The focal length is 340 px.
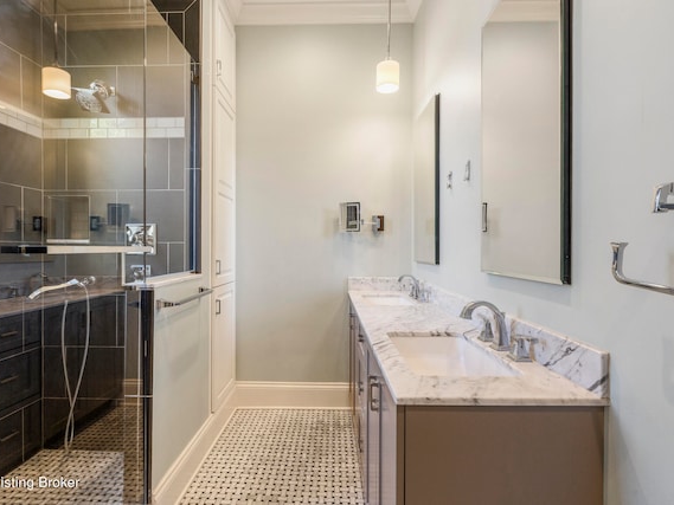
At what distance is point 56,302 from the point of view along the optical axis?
152cm

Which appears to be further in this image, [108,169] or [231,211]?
[231,211]

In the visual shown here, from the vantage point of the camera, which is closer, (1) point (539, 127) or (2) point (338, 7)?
(1) point (539, 127)

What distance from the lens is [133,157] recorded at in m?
1.75

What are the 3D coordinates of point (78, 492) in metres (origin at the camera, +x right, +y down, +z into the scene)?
(-1.08, 1.00, 1.38)

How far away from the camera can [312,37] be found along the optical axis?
272cm

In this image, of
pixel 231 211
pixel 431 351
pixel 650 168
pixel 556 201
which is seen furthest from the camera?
pixel 231 211

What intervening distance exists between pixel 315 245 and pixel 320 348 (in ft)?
2.72

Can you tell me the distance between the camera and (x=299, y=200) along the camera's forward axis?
2.73 meters

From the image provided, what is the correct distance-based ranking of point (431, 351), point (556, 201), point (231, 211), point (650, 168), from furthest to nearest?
point (231, 211) > point (431, 351) > point (556, 201) > point (650, 168)

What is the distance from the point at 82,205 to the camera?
162 cm

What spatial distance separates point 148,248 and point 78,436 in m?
0.91

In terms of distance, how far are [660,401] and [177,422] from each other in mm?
1842

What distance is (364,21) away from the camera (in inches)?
107

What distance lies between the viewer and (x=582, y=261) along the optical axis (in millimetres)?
946

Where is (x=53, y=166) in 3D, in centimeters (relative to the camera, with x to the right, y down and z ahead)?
(-140, -43, 163)

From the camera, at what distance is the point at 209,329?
2146mm

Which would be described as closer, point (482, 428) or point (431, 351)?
point (482, 428)

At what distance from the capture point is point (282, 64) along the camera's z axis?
2.72m

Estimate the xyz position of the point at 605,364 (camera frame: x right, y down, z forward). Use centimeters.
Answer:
(64, 27, 85)

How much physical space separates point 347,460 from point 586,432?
4.98 ft

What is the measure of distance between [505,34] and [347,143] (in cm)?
154

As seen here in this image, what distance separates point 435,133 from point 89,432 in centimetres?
241
